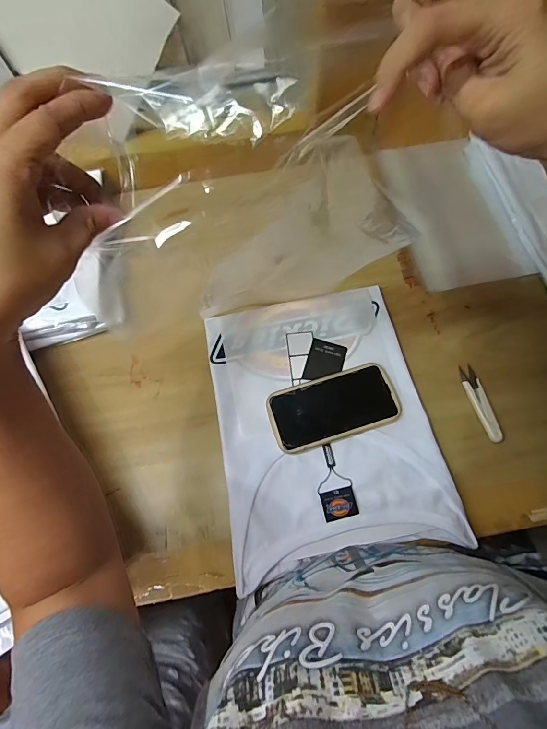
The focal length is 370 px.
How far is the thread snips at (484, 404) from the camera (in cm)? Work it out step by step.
Edges: (460, 365), (499, 443)
Real span ≈ 11.4 cm
Span in pixels = √((499 − 460)² + (443 − 365)²) = 87 px
Distance from the camera = focal length × real span ÷ span in pixels = 370 × 11.4 ÷ 87 = 48.5 cm
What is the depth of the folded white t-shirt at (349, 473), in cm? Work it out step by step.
Edges: (301, 300), (357, 546)
Real span ≈ 32.3 cm
Span in pixels = √((357 − 301)² + (546 − 300)²) = 252 px
Distance from the camera = focal length × real span ÷ span in pixels = 370 × 32.3 ÷ 252 = 47.4 cm
